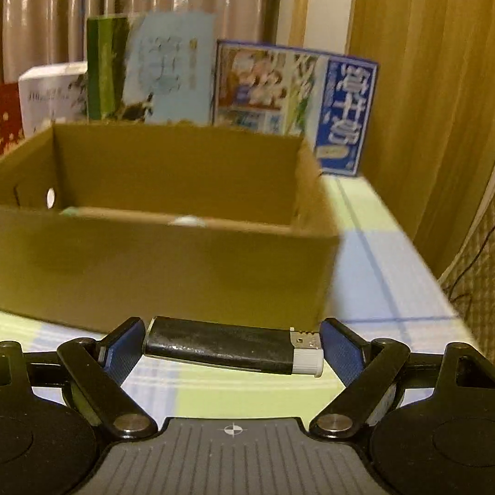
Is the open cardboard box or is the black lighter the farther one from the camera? The open cardboard box is the more distant one.
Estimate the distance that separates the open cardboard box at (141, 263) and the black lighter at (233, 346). Around 13.7 centimeters, point to point.
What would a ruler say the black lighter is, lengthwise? It measures roughly 6.3 centimeters.
